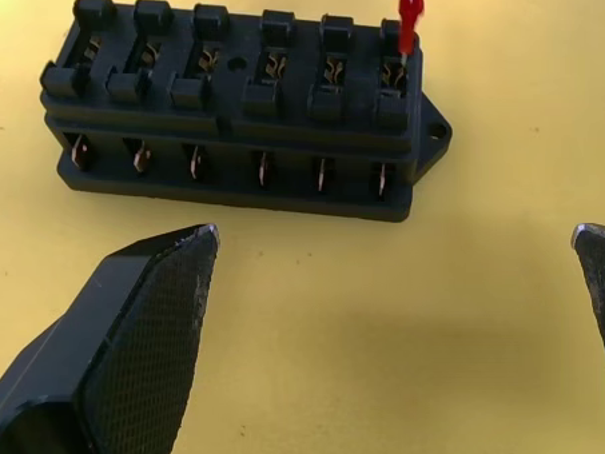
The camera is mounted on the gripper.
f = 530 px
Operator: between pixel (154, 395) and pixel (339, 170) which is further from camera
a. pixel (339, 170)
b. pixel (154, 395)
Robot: a
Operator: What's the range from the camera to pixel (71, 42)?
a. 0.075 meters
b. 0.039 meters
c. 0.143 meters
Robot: c
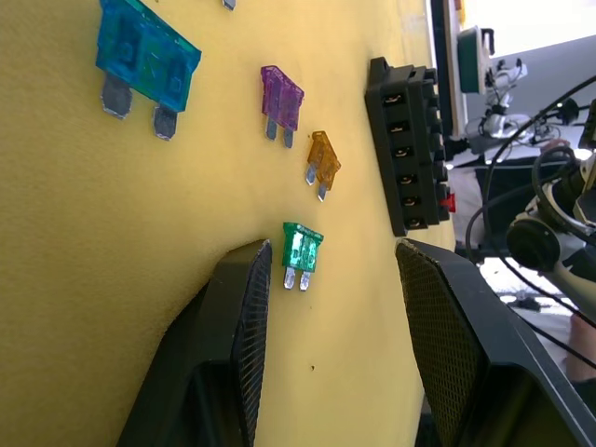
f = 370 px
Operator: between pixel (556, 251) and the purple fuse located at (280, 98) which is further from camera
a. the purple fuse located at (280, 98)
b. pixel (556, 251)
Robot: b
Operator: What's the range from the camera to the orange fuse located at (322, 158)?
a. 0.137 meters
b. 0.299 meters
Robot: a
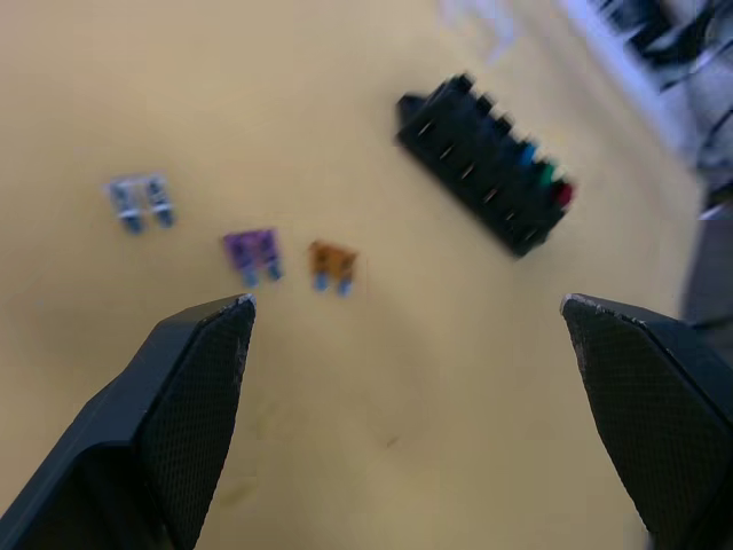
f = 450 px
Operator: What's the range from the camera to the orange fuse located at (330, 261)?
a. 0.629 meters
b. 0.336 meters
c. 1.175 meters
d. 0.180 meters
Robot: d
